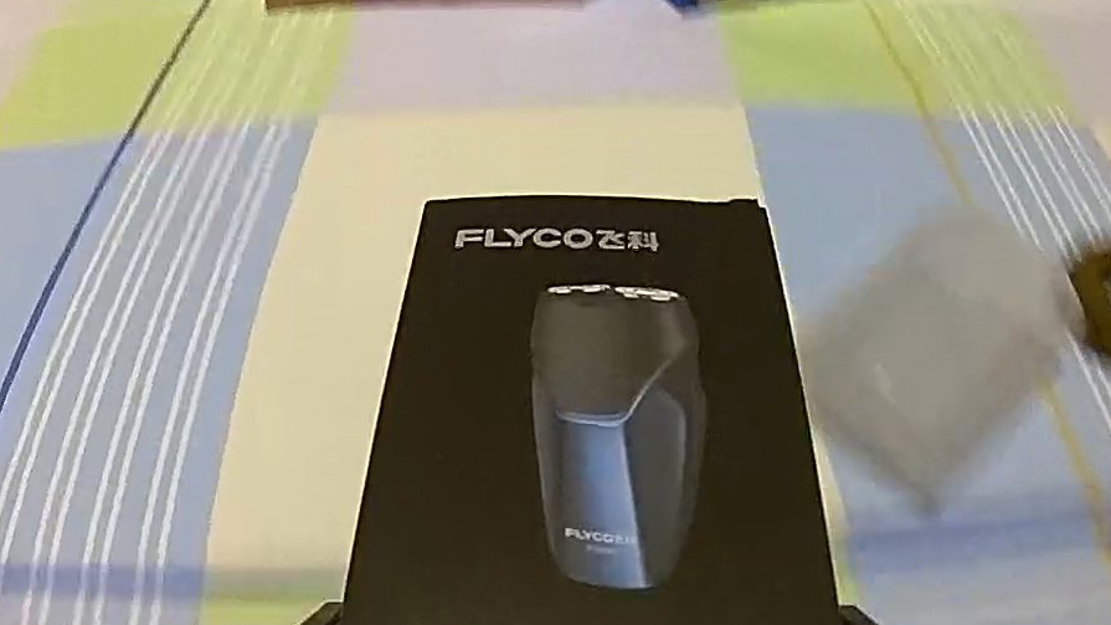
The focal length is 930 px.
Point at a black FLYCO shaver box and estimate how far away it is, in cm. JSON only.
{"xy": [593, 609], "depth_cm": 13.2}
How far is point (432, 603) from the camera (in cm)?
13.3
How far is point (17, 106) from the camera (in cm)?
30.1
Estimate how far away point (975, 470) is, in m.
0.217
